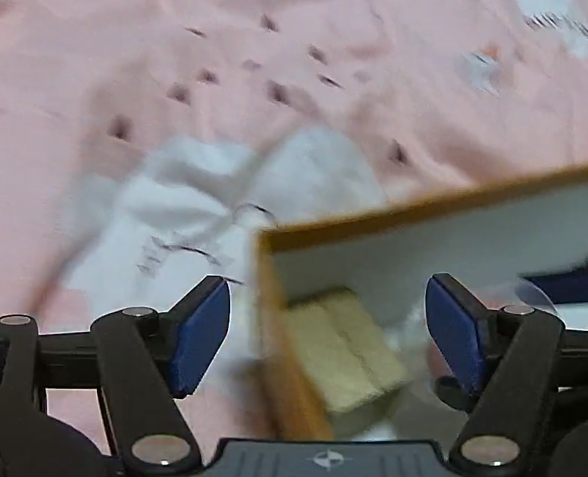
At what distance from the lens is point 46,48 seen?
0.316 m

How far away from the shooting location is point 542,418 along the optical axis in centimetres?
6.8

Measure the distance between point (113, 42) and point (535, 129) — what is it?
0.302 m

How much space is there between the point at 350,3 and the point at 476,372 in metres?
0.410

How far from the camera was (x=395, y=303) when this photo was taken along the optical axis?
295mm

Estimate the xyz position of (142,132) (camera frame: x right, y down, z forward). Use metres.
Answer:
(-0.090, -0.061, 0.321)

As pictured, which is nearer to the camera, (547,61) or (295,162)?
(295,162)

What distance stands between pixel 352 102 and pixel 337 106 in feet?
0.037

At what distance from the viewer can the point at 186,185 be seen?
1.076 ft

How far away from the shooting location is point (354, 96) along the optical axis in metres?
0.352

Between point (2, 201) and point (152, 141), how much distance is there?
0.321 ft

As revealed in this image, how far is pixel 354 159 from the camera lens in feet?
1.135

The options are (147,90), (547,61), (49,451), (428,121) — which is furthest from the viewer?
(547,61)

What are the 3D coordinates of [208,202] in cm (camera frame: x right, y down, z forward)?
(-5.1, -2.1, 33.1)

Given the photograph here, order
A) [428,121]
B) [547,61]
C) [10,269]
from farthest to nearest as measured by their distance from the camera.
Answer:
[547,61]
[428,121]
[10,269]

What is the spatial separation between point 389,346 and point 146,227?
5.96 inches

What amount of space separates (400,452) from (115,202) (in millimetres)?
274

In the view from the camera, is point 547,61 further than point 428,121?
Yes

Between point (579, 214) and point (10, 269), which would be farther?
point (579, 214)

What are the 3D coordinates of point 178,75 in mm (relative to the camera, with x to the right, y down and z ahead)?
(-74, -101, 337)

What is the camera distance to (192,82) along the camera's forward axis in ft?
1.130

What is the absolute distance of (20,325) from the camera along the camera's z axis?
3.68 inches

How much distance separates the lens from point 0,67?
302 mm
